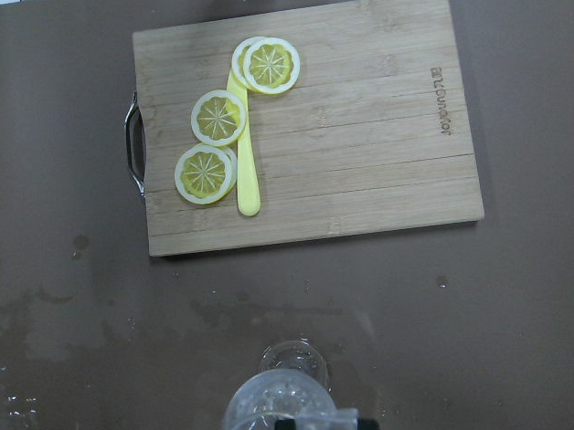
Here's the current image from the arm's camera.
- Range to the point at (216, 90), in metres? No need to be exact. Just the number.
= 0.43
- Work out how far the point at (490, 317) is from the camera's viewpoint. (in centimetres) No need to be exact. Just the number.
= 41
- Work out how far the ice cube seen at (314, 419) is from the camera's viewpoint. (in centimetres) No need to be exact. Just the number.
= 16
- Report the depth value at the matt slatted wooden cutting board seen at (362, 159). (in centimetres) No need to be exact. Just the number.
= 42
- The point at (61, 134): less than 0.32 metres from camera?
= No.
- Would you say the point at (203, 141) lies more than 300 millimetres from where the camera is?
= Yes.
